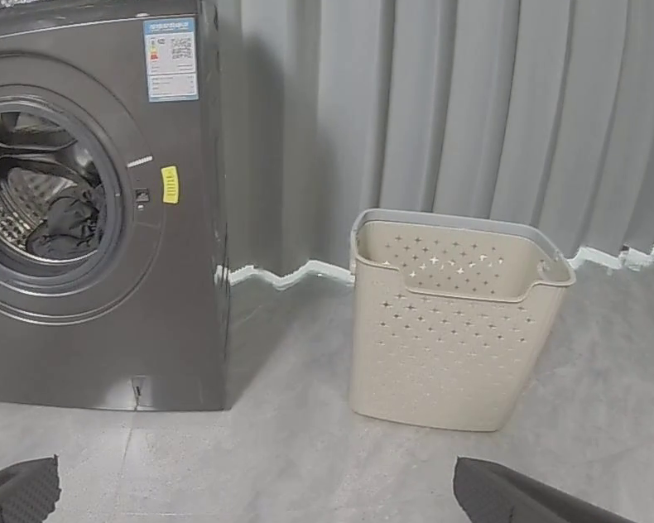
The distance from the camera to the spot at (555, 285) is 26.2 inches.
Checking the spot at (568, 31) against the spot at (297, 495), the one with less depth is the spot at (297, 495).
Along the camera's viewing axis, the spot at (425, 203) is 52.3 inches out.
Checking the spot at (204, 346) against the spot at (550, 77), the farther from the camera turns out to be the spot at (550, 77).
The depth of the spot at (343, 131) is 47.3 inches.
